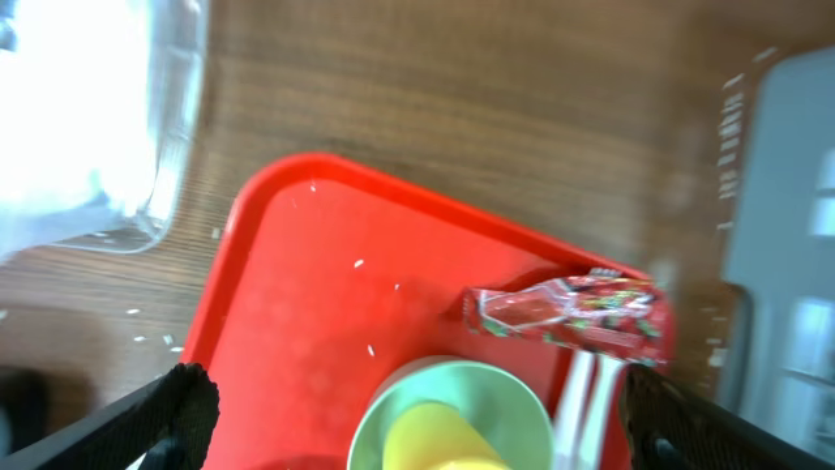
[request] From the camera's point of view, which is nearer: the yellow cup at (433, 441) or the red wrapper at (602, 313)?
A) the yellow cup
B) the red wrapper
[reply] A
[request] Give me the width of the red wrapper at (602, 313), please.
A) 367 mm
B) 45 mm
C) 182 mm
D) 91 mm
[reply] B
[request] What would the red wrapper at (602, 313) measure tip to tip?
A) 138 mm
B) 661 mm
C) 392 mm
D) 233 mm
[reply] A
